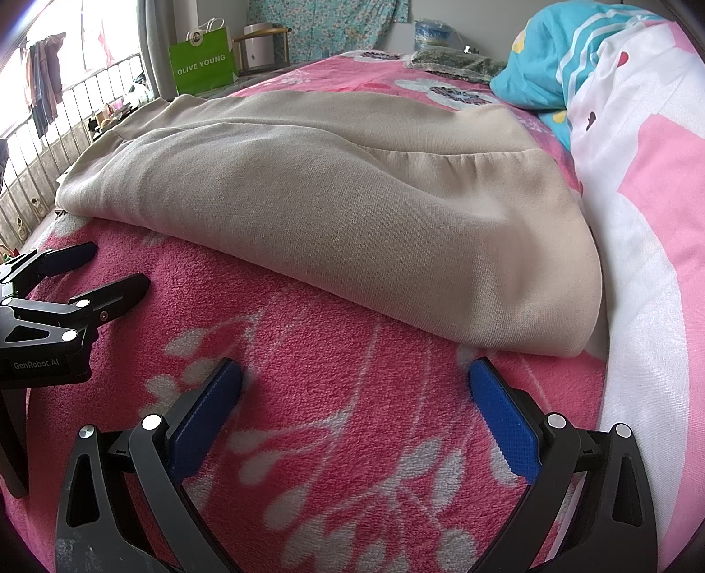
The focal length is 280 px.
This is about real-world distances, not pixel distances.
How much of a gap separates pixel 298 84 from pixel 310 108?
354mm

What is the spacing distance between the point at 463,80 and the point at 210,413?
34.17 inches

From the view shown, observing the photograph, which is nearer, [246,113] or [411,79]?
[246,113]

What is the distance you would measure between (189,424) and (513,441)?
10.3cm

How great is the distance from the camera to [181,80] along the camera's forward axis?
66.6 centimetres

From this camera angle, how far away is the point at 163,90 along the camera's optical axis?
1089 mm

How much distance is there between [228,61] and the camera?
685 millimetres

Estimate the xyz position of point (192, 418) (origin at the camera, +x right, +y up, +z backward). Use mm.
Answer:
(-52, -43, -71)

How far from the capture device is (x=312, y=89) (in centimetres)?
42.1

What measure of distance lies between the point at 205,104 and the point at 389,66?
582 millimetres

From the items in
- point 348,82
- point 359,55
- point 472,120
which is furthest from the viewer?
point 359,55

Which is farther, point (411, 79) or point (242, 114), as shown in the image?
point (411, 79)

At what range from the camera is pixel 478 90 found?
53.0 centimetres

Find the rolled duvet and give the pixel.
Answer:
(656, 262)

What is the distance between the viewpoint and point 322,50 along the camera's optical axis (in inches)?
57.04

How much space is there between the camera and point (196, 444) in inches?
2.76

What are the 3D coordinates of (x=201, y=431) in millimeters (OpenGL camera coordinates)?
(-52, -50, -75)

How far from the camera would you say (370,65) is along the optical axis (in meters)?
0.595
